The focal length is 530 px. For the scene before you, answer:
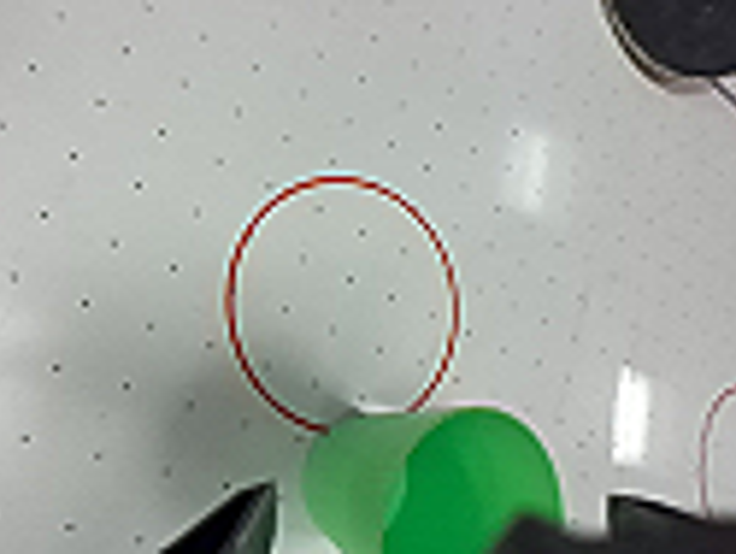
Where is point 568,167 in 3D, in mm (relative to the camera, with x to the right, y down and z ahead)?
(122, -67, 330)

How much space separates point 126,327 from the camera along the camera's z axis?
0.203 meters

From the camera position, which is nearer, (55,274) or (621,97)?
(55,274)

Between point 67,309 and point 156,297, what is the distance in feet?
0.103

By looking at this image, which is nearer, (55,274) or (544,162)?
(55,274)

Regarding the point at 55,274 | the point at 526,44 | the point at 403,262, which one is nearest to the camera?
the point at 55,274

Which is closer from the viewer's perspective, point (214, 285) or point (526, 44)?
point (214, 285)

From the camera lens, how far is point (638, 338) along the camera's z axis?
0.341 metres

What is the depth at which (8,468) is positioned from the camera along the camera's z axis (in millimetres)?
180

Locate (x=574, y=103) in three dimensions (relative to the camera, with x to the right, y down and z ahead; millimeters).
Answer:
(130, -110, 340)

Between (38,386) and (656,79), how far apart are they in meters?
0.417

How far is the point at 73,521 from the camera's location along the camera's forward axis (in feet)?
0.615

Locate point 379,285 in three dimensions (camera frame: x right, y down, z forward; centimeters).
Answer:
(0.5, 0.4, 25.9)

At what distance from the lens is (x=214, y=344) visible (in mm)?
218

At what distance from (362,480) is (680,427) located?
0.268 m

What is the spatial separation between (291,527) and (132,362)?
9.6 cm

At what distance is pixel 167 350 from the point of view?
0.687ft

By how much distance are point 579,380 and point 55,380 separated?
26.7 cm

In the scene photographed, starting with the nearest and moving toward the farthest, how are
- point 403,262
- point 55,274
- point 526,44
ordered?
point 55,274 → point 403,262 → point 526,44

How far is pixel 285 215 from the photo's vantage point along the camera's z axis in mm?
240

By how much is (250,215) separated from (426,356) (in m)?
0.110

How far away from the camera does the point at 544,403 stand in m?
0.298

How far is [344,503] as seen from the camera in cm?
18.3
